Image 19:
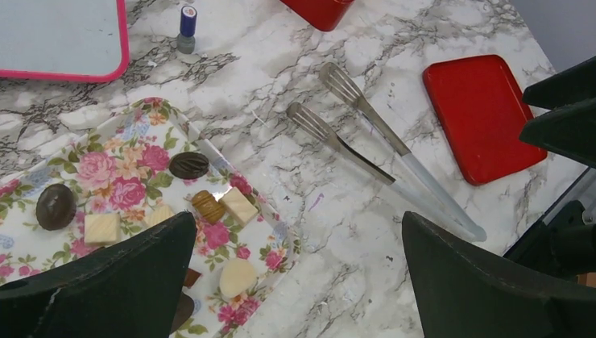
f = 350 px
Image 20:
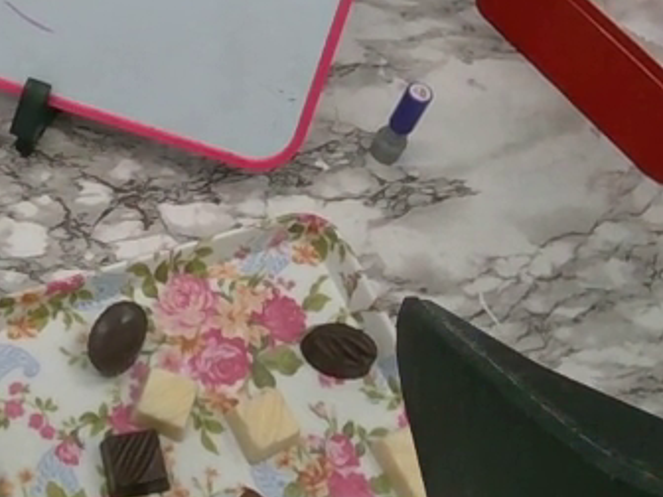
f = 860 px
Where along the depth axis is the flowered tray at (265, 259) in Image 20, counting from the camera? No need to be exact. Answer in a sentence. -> The z-distance from the camera to the flowered tray at (265, 259) in Image 20 is 448 mm.
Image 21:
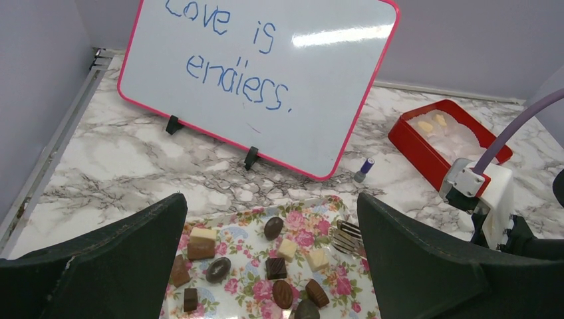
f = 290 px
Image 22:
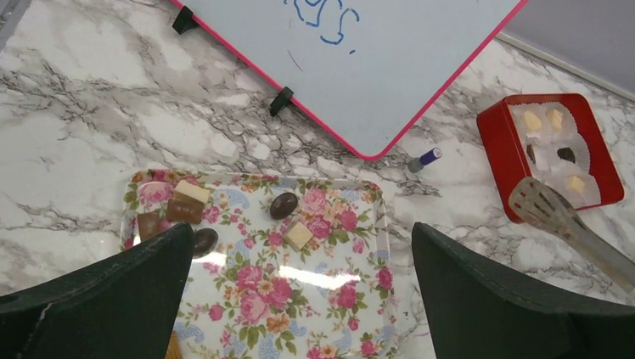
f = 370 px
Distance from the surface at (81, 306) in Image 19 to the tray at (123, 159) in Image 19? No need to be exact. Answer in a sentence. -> The distance separating the tray at (123, 159) in Image 19 and the surface at (81, 306) in Image 19 is roughly 274 mm.
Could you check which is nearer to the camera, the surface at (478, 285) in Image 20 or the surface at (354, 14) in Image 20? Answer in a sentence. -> In the depth comparison of the surface at (478, 285) in Image 20 and the surface at (354, 14) in Image 20, the closer one is the surface at (478, 285) in Image 20.
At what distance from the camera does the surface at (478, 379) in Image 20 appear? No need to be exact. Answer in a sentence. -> The depth of the surface at (478, 379) in Image 20 is 115 mm.
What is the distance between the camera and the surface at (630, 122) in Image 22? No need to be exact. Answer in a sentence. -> From the lens, the surface at (630, 122) in Image 22 is about 712 mm away.
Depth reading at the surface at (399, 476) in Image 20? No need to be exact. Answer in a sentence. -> The camera depth at the surface at (399, 476) in Image 20 is 412 mm.
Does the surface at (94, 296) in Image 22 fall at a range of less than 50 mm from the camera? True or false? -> false
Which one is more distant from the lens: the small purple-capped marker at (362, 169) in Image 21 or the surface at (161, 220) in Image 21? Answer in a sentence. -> Ranking the small purple-capped marker at (362, 169) in Image 21 and the surface at (161, 220) in Image 21 by depth, the farther comes out as the small purple-capped marker at (362, 169) in Image 21.
